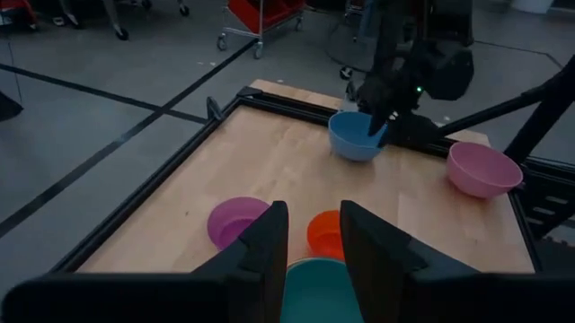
| which nearer the spot at (535, 152) or the blue bowl at (357, 135) | blue bowl at (357, 135) |
